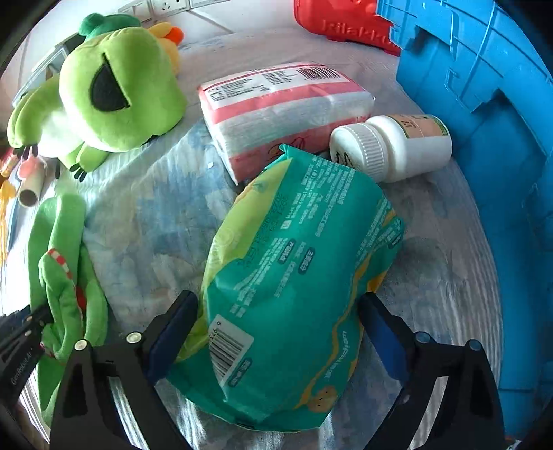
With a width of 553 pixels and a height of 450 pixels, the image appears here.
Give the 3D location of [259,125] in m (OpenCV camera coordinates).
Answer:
(-0.010, -0.064, 0.113)

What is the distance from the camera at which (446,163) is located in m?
0.131

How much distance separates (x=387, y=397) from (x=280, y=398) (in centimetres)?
9.1

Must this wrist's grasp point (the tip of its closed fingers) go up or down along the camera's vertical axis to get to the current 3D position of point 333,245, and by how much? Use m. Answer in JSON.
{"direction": "up", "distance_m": 0.032}

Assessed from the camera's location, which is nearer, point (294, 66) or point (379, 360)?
point (379, 360)

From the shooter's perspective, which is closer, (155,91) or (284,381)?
(284,381)

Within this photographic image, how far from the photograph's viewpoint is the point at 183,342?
0.267 ft

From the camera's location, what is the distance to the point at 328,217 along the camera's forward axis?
0.093 metres

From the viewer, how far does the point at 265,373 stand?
0.232 feet

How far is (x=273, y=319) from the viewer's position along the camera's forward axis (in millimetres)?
78

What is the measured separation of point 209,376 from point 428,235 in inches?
6.85

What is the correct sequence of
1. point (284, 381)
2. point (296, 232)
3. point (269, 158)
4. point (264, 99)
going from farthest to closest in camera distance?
1. point (269, 158)
2. point (264, 99)
3. point (296, 232)
4. point (284, 381)

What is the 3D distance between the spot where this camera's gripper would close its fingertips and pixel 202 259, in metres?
0.053

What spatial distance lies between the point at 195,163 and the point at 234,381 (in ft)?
0.513

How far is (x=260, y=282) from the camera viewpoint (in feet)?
0.279

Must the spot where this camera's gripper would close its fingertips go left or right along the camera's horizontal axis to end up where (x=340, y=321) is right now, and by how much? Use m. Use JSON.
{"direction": "right", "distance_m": 0.028}

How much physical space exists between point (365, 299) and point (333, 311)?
2.4 centimetres

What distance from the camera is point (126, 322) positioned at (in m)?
0.115

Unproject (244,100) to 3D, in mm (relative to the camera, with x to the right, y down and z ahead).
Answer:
(-19, -83, 112)

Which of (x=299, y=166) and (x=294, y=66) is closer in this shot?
(x=299, y=166)

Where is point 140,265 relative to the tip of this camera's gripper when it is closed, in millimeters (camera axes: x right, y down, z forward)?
(-99, -14, 1)

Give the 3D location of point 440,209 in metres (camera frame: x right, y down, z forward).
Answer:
(0.145, -0.021, 0.145)

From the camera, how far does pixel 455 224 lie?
0.140 m

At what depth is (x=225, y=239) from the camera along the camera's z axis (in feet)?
0.311

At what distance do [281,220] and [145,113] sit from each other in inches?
5.38

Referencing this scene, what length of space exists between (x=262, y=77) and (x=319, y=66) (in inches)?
2.16

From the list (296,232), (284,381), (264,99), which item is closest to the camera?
(284,381)
